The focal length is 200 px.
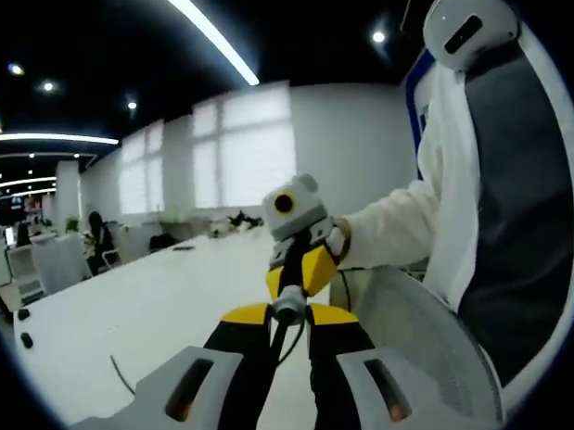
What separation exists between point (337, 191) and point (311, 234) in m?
2.247

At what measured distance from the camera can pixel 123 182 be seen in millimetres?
2952

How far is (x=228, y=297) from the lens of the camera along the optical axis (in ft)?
2.101

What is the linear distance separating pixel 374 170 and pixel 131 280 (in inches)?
101.71

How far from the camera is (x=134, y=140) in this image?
2.816m

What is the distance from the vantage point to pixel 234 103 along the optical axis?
2.456 m

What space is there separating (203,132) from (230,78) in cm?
95.6

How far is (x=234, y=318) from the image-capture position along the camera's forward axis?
8.4 centimetres

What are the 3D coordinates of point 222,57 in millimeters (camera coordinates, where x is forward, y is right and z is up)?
(1855, -849, 2059)

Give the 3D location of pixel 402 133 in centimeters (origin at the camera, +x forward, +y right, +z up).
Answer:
(211.9, 153.7, 107.8)

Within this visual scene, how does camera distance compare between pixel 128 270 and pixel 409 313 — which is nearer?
pixel 409 313

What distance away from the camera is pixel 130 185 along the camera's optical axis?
9.589 feet

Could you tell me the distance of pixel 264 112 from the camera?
2409mm

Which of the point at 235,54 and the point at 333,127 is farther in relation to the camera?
the point at 333,127

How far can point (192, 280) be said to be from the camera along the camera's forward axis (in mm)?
771

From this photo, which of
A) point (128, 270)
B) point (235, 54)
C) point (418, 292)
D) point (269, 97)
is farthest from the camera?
point (269, 97)

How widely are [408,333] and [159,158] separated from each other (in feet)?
11.988

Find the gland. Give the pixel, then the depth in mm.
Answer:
(290, 306), 108 mm
